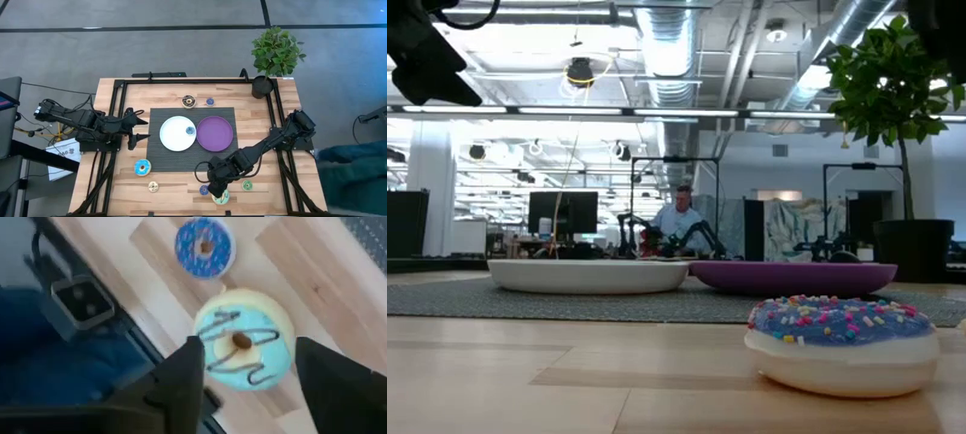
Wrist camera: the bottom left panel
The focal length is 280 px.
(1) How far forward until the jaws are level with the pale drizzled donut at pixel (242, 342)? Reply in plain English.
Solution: To be level with the pale drizzled donut at pixel (242, 342), the gripper must still advance 0.093 m.
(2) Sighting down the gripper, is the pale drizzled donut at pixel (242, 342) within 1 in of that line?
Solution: Nope.
